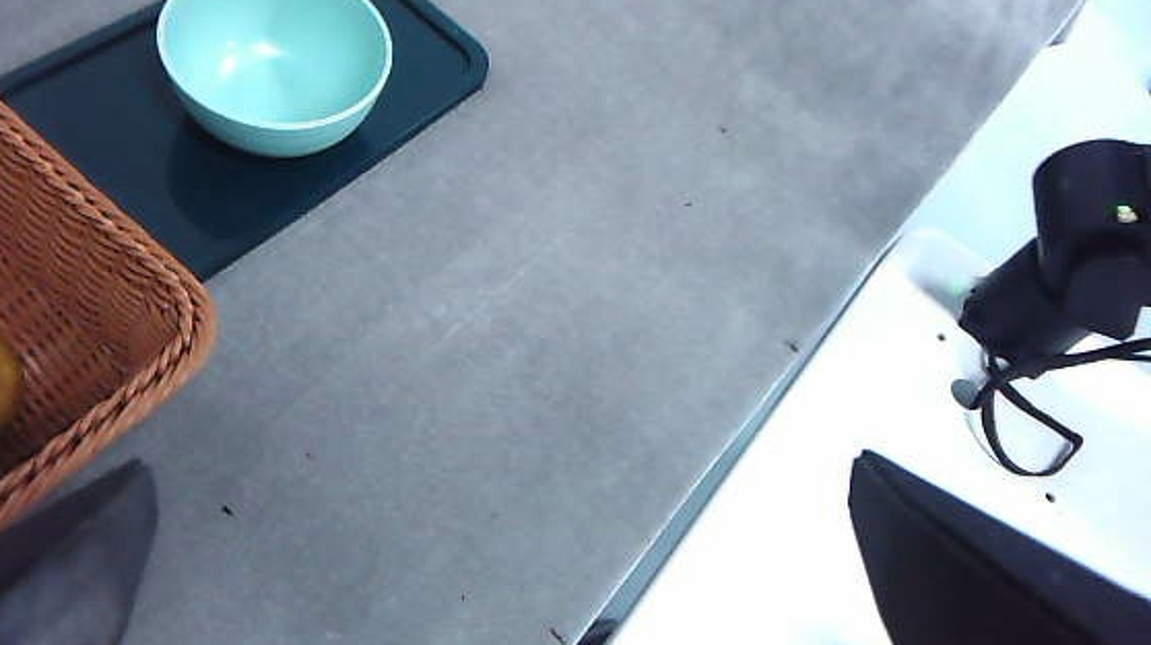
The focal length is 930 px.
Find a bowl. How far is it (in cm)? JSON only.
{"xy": [273, 48], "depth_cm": 55.6}
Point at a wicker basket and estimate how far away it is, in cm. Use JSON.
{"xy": [108, 322], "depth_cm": 43.1}
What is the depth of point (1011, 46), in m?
0.756
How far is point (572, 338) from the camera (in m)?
0.509
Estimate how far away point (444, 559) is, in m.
0.429
